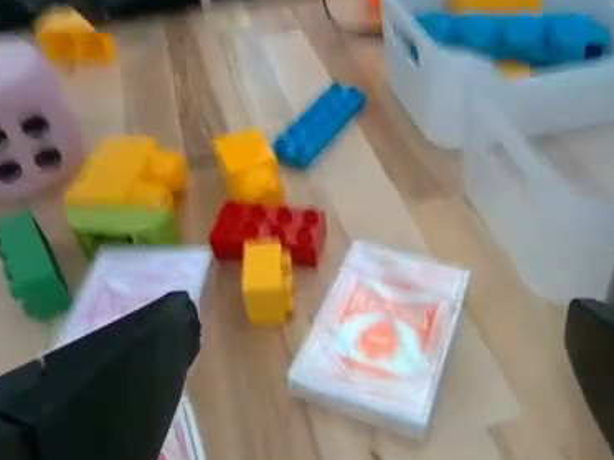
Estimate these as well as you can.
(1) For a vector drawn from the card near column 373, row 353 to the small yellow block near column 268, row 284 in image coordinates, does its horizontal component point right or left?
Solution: Left.
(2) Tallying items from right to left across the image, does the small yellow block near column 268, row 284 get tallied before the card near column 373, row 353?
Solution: No.
